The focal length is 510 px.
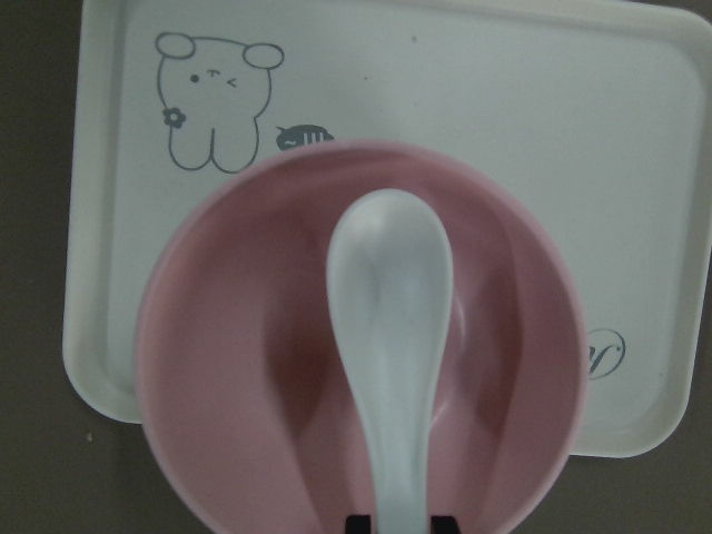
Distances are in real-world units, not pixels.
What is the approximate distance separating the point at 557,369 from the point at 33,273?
0.777ft

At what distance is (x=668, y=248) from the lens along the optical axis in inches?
10.35

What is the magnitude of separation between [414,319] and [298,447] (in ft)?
0.262

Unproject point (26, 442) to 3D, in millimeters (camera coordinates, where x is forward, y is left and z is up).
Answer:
(253, 164, -87)

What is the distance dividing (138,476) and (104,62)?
20.1 centimetres

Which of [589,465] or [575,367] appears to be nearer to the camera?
[575,367]

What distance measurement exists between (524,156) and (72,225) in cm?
21.8

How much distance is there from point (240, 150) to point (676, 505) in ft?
0.967

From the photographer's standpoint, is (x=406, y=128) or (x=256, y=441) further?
(x=406, y=128)

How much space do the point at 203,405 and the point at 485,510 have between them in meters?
0.100

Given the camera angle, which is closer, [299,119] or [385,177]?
[385,177]

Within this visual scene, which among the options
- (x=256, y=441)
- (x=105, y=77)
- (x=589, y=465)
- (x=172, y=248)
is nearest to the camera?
(x=172, y=248)

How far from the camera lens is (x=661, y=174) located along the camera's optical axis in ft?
0.852

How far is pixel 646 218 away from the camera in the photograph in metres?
0.261

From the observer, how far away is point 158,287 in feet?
0.500

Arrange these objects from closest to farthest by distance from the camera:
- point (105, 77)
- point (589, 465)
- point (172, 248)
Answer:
point (172, 248), point (105, 77), point (589, 465)

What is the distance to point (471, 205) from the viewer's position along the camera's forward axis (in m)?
0.168

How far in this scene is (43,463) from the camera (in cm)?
25.5

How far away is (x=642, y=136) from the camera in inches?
10.13

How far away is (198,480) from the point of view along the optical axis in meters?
0.162

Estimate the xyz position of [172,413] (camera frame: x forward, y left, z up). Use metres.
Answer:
(0.163, 0.059, -0.047)

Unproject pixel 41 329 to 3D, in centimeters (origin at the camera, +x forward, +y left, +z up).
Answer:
(24.9, 15.3, -3.1)

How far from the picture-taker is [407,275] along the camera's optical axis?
0.157 meters
